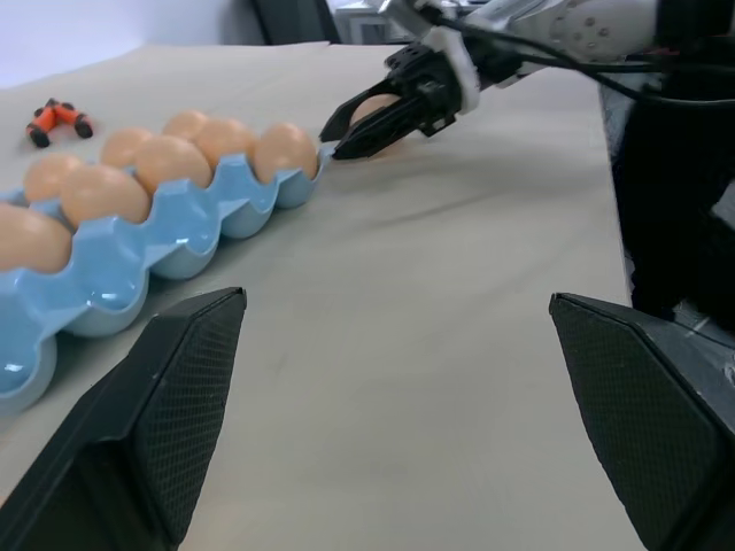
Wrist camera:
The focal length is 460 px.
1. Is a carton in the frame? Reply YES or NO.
YES
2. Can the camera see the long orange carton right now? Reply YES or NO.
NO
